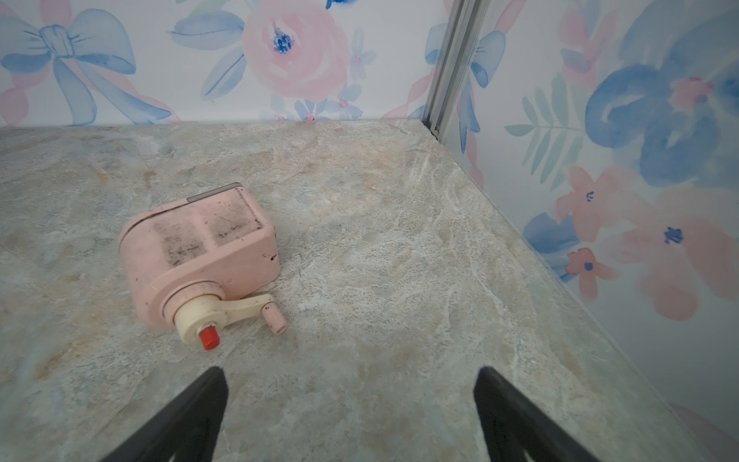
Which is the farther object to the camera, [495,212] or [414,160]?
[414,160]

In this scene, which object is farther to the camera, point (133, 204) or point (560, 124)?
point (560, 124)

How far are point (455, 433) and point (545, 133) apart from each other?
304 mm

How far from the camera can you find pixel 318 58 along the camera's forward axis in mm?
377

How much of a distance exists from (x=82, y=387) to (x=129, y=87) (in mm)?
350

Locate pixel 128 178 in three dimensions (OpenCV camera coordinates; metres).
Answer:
(-0.257, -0.053, 0.264)

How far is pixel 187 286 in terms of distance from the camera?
0.487 feet

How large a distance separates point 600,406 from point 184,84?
1.755ft

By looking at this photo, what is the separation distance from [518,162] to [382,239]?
21.6 centimetres

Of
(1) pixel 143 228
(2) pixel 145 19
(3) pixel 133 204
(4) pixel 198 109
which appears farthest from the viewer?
(4) pixel 198 109

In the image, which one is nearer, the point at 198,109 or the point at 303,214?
the point at 303,214

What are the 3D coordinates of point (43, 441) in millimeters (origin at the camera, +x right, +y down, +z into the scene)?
(-174, 105, 129)

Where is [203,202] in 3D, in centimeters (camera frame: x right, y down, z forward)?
(-11.7, -1.9, 17.8)

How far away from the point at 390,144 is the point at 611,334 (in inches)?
12.60

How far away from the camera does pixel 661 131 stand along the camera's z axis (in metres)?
0.224

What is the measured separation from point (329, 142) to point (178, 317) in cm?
28.7

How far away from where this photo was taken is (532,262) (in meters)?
0.282

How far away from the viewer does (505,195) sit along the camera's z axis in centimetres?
36.9

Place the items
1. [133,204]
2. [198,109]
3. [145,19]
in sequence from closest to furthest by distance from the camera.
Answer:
[133,204], [145,19], [198,109]

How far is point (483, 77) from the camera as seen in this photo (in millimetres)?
398

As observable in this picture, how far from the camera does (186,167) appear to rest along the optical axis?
290mm

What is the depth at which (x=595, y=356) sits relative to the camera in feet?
0.734

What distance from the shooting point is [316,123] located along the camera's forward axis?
40.4 cm
